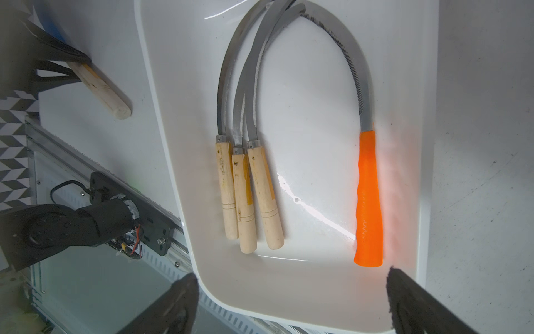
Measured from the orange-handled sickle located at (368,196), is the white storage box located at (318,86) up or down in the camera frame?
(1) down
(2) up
2
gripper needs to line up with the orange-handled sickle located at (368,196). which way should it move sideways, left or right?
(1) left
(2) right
2
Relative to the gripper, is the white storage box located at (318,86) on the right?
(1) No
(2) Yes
2
